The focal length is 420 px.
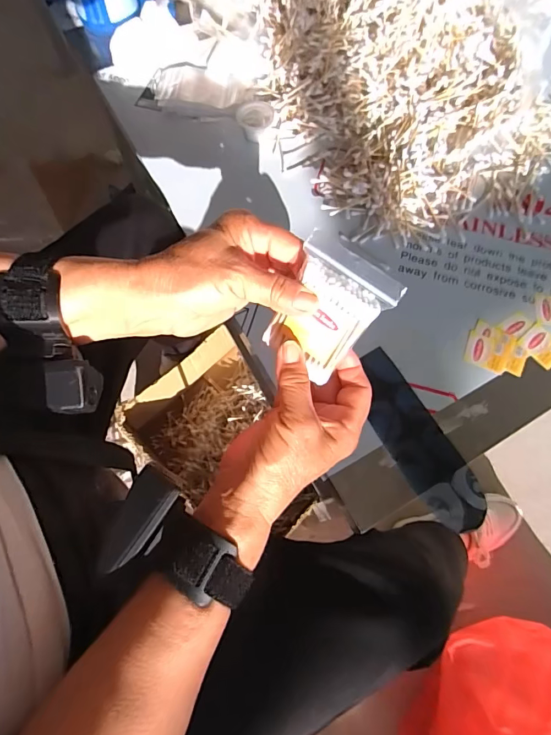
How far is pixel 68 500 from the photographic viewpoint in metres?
0.33

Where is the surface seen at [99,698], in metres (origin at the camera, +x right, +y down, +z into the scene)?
(-0.085, 0.161, 0.212)

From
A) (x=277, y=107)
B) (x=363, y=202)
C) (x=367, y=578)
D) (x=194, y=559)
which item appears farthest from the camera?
(x=277, y=107)

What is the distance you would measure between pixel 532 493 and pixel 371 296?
2.634ft

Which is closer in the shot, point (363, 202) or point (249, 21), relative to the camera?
point (363, 202)

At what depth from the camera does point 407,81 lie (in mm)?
554

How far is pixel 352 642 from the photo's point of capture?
34.6 cm

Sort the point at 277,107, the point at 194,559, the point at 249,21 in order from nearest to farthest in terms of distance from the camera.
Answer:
the point at 194,559 < the point at 277,107 < the point at 249,21

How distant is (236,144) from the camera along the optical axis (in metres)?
0.56

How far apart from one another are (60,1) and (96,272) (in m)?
0.72

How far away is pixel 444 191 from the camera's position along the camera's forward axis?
515mm

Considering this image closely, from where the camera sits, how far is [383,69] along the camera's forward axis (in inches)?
21.87

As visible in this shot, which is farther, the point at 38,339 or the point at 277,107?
the point at 277,107

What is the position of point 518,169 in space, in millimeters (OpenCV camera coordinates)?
(324, -264, 534)

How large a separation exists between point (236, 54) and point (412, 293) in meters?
0.46

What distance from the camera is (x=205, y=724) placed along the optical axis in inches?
12.56

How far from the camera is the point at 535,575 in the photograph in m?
0.79

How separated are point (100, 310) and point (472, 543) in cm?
70.0

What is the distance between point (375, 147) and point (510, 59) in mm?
266

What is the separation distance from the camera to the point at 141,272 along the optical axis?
24.9 centimetres

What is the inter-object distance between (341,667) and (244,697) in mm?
78

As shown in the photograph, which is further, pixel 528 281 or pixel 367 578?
pixel 528 281

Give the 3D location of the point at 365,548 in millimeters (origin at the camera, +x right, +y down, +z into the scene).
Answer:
(91, 181, 424)
